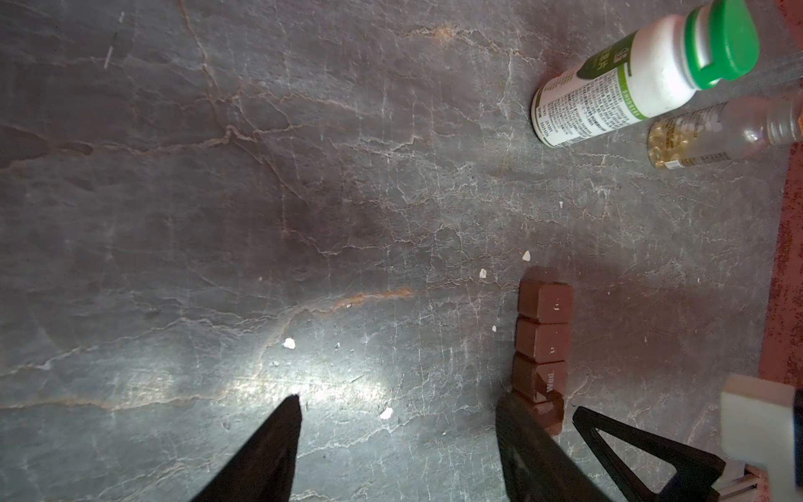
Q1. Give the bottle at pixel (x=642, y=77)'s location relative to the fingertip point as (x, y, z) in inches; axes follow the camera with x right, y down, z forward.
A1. 5.7, -5.7, 2.8

